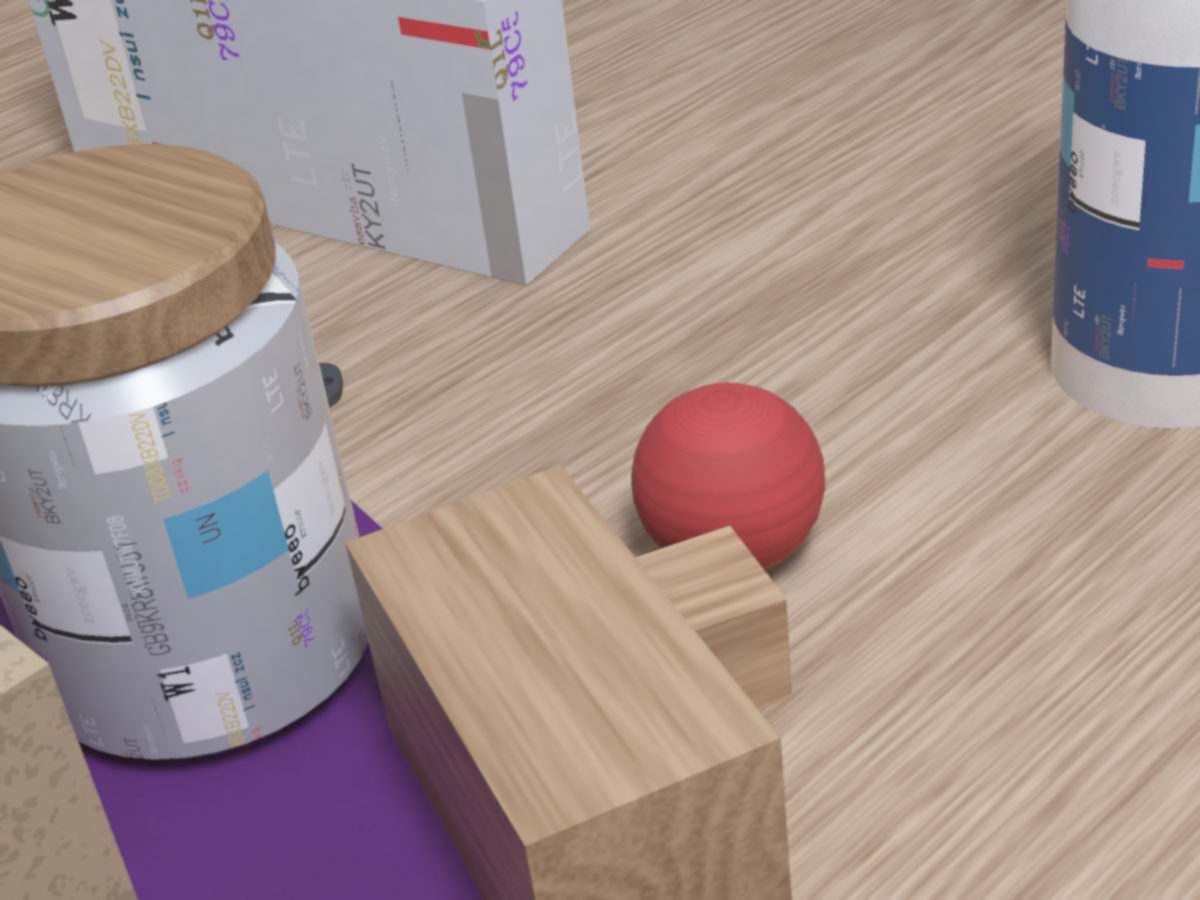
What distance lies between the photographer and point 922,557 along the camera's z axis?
41.6 cm

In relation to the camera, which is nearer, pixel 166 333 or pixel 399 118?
pixel 166 333

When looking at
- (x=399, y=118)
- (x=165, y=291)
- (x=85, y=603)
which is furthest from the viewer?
(x=399, y=118)

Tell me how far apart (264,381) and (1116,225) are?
0.646 feet

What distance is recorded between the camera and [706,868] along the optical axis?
0.31 metres

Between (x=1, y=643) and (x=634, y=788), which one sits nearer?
(x=1, y=643)

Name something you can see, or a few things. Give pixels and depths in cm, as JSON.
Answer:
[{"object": "jar", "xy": [167, 455], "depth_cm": 33.9}]

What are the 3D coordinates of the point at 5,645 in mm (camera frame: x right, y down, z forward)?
(-75, 25, 235)

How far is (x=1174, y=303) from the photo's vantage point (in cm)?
42.4

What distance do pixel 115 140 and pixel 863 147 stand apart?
0.24m

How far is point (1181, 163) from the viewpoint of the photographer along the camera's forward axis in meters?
0.40

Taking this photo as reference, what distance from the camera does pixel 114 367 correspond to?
329mm

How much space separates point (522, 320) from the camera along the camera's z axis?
51.5 cm

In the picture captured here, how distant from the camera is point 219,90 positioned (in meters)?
0.55

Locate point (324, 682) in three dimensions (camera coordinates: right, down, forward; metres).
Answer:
(-0.057, 0.048, 0.387)

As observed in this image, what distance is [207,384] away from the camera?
0.34m

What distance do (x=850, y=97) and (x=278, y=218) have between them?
18.8cm

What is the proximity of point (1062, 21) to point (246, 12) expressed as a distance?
280mm
